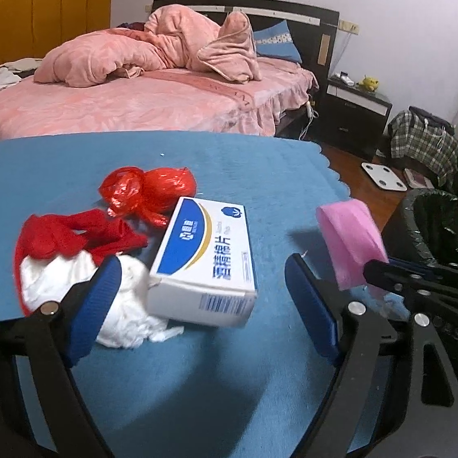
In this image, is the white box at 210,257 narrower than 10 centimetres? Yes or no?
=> yes
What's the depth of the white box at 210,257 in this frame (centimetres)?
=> 13.7
